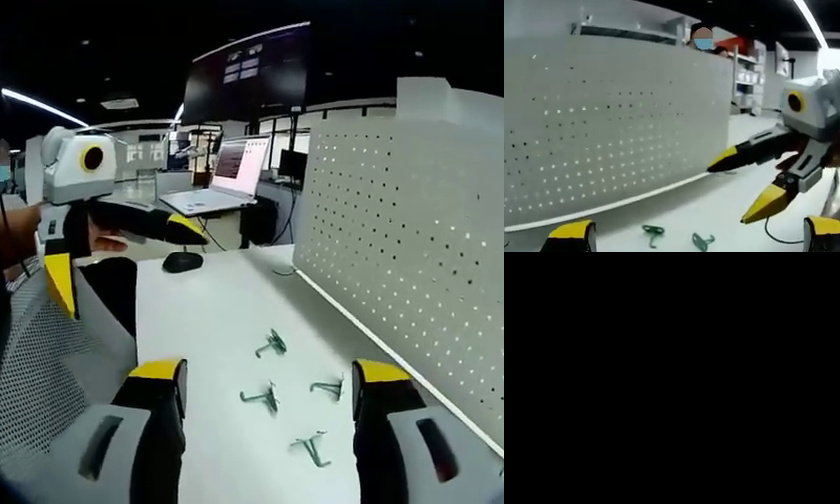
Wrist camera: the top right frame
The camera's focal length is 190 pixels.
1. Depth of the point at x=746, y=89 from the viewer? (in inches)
167.9 in
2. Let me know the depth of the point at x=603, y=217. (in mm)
369 mm
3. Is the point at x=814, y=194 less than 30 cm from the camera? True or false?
false
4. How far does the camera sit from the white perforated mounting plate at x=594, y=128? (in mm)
366 mm
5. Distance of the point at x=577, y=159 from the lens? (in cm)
35.0 cm
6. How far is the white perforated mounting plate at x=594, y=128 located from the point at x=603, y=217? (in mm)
193 mm
